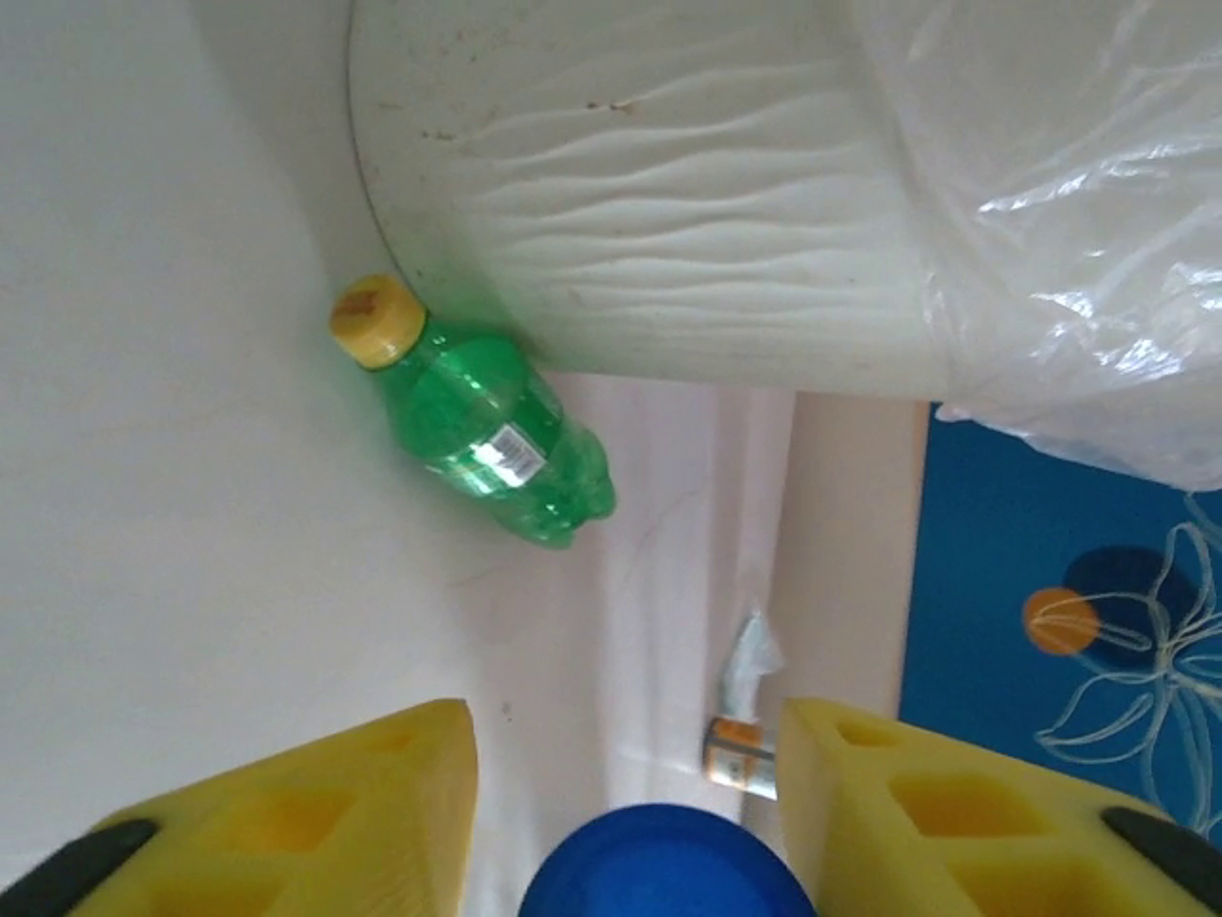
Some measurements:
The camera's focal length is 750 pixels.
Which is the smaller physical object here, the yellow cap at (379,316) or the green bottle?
the yellow cap
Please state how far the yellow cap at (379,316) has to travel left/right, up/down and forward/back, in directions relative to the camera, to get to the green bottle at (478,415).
right: 2.9 cm / down: 3.3 cm / forward: 2.7 cm
